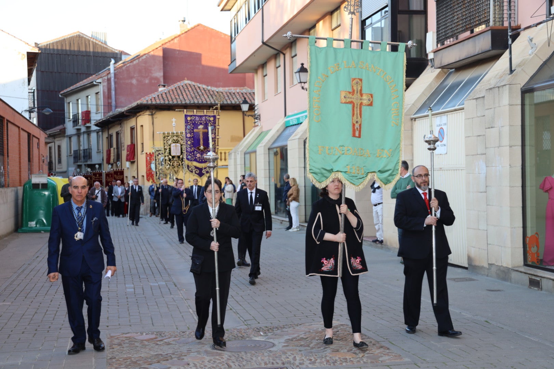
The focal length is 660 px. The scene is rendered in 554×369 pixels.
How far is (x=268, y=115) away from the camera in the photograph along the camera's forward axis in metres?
28.7

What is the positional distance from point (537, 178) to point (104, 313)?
6.55 m

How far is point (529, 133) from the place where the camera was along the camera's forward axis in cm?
1011

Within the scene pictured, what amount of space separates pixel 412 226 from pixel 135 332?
3234mm

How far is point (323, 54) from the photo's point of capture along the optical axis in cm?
700

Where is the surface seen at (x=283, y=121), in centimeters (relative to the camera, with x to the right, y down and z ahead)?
(24, -242, 2558)

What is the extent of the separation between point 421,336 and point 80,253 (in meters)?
3.55

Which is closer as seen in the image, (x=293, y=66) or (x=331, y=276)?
(x=331, y=276)

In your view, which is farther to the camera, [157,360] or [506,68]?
[506,68]

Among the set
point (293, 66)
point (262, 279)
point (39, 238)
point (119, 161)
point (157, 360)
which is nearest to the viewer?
point (157, 360)

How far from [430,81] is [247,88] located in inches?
1267

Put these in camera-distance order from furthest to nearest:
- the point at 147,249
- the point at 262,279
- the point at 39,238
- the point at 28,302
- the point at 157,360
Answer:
the point at 39,238
the point at 147,249
the point at 262,279
the point at 28,302
the point at 157,360

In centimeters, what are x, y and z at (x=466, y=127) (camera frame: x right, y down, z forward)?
(322, -97, 1130)

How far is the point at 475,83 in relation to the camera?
39.5ft

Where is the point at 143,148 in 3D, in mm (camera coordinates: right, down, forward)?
(-8568, -2293, 42625)

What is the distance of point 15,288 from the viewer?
10.5 metres

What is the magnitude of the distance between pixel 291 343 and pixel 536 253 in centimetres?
500

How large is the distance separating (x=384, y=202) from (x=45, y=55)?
188 feet

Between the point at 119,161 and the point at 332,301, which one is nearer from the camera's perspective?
the point at 332,301

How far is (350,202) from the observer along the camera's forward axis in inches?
266

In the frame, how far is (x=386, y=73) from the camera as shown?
7.24 m

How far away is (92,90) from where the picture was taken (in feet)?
171

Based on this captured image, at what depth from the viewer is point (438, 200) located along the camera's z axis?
23.5 ft
